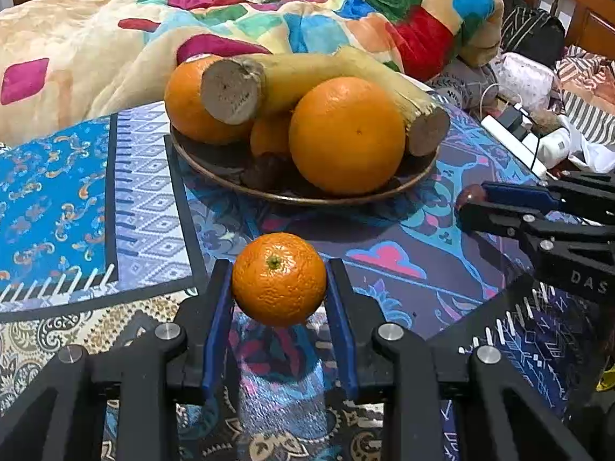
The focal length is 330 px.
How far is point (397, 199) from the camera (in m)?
0.199
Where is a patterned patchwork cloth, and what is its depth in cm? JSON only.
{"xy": [26, 215], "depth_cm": 17.5}
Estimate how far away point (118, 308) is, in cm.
13.8
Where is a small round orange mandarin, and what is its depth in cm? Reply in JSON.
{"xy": [278, 278], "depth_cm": 10.0}
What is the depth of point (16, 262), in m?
0.148
